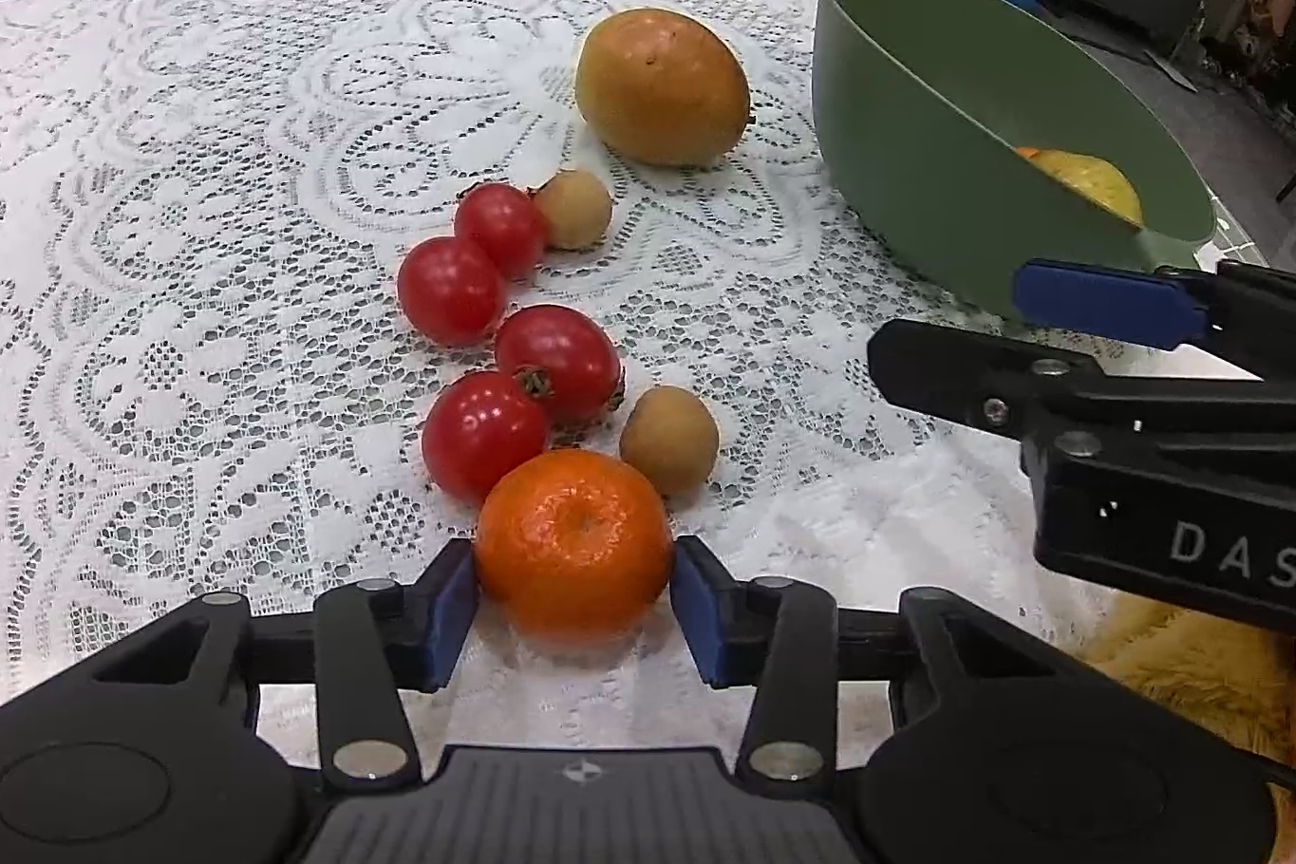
<question>Before I pick it up, is the orange at 574,537 wider than 100 millimetres?</question>
<answer>No</answer>
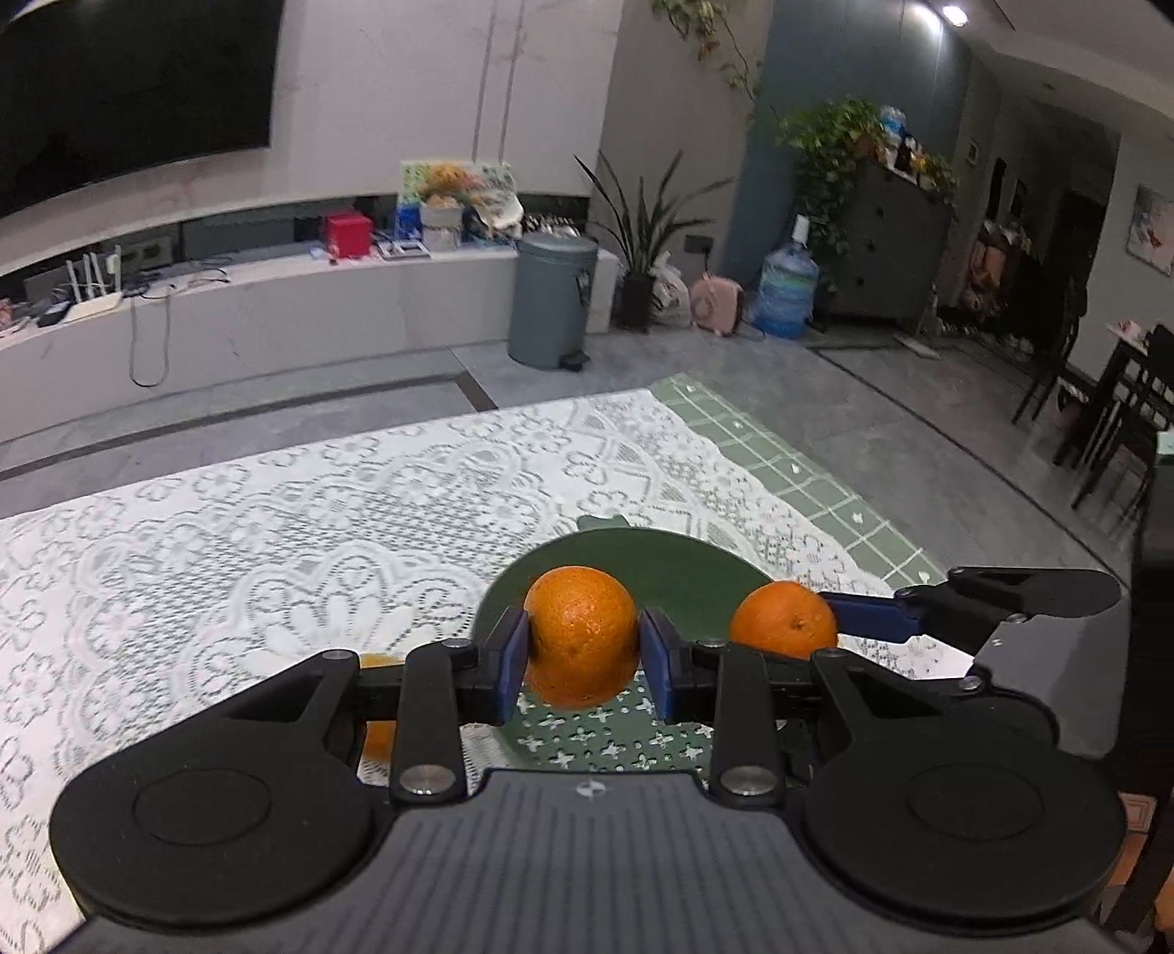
<question>Before I pick it up, is the grey bin wider than 600 millimetres?</question>
<answer>No</answer>
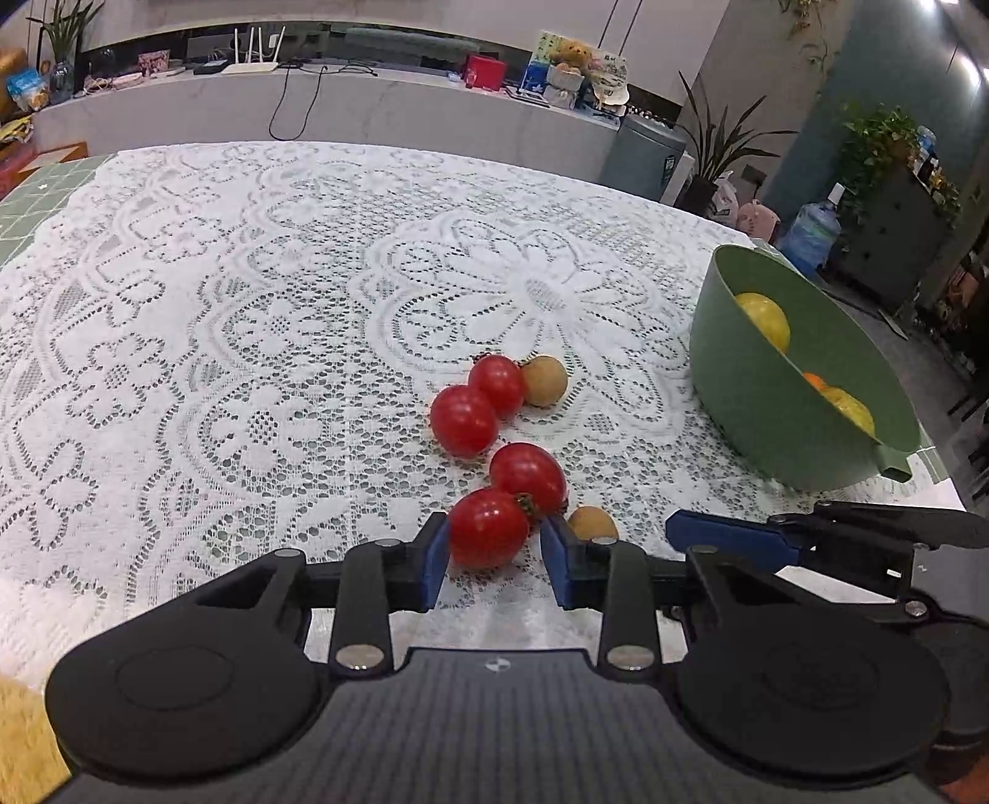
<question>Before I pick it up, is the brown round fruit at 544,375 wider than 53 millimetres?</question>
<answer>No</answer>
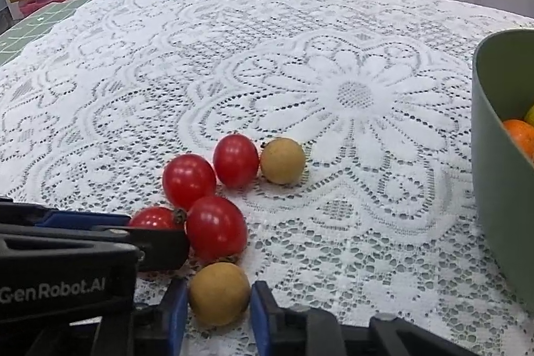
<question>Before I pick it up, is the red tomato at 236,155 wider than 57 millimetres?</question>
<answer>No</answer>
